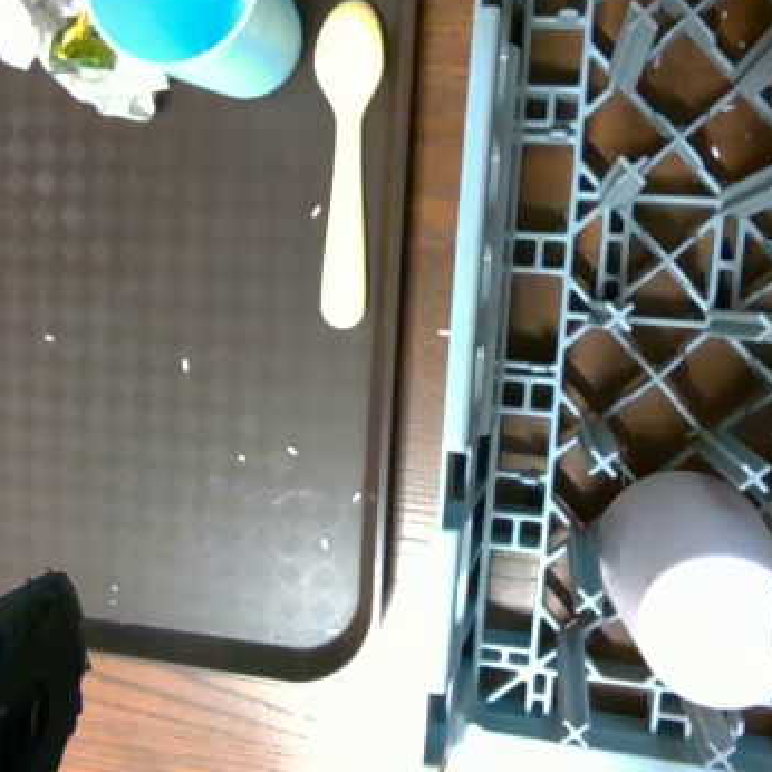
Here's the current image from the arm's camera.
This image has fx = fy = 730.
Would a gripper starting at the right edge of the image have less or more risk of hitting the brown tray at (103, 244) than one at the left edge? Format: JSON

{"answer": "less"}

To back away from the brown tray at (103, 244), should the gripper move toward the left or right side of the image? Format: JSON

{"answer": "right"}

